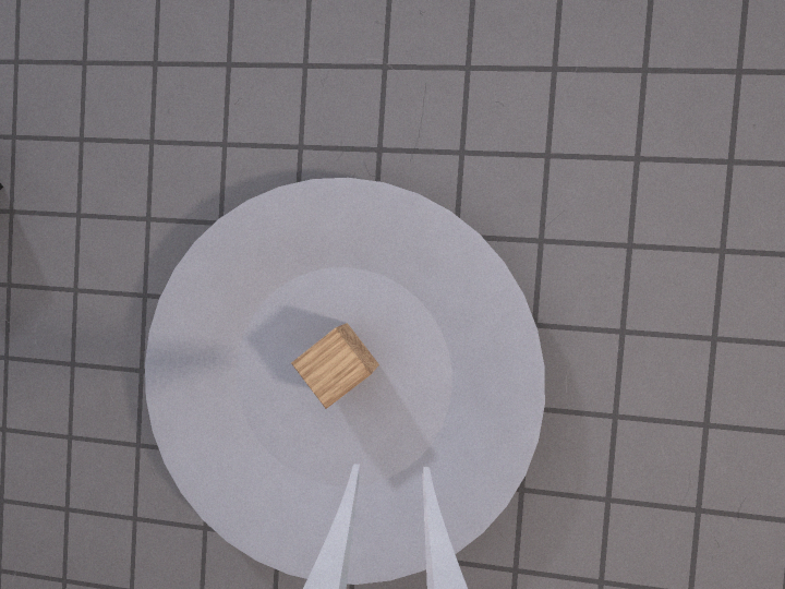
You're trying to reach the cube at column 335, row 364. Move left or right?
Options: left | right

left

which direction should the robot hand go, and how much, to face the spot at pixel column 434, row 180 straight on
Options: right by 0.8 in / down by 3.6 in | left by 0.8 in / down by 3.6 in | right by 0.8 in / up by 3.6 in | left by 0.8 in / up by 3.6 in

right by 0.8 in / up by 3.6 in

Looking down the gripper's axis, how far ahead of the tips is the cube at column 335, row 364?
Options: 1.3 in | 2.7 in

2.7 in

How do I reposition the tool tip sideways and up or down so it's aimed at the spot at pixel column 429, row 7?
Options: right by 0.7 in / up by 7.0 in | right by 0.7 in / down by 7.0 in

right by 0.7 in / up by 7.0 in

